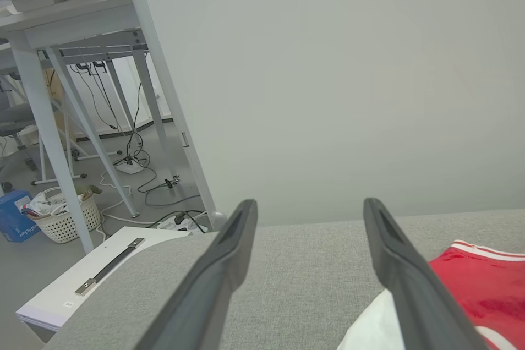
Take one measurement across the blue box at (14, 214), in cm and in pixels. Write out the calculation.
Actual span ≈ 21.0 cm
Opposite edges: (4, 195), (26, 238)
Span in pixels = √((26 - 4)² + (238 - 195)²) = 48 px
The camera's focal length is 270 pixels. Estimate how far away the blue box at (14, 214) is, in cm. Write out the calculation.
Distance from the camera = focal length · actual span / span in pixels = 270 · 21.0 / 48 = 118.1 cm
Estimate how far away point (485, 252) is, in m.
0.278
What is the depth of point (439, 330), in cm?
5.6
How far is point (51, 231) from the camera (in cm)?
107.5
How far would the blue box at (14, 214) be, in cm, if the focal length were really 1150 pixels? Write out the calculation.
Distance from the camera = focal length · actual span / span in pixels = 1150 · 21.0 / 48 = 503.1 cm
